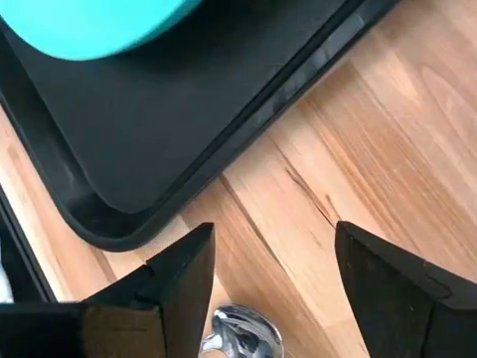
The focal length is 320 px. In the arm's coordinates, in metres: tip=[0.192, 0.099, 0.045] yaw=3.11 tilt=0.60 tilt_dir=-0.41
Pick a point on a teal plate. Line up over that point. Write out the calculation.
Teal plate: at (79, 30)
Going straight down, the gripper lands at: (333, 202)
Offset right in the picture ≈ -0.149 m
Offset up in the picture ≈ 0.094 m
Picture right, in the arm's axes = (cos(yaw), sin(yaw)) = (cos(3.11), sin(3.11)) = (-1.000, 0.032)
Picture up, in the arm's axes = (-sin(yaw), cos(yaw)) = (-0.032, -1.000)
Move = offset right × picture right + offset up × picture up = -0.149 × (-1.000, 0.032) + 0.094 × (-0.032, -1.000) = (0.146, -0.099) m
Goal = tip + move = (0.192, 0.099) + (0.146, -0.099) = (0.338, 0.000) m
Length of the move = √(0.146² + (-0.099)²) = 0.176 m
Lined up before the move (within 0.02 m)? 0.176 ≥ 0.02, so no
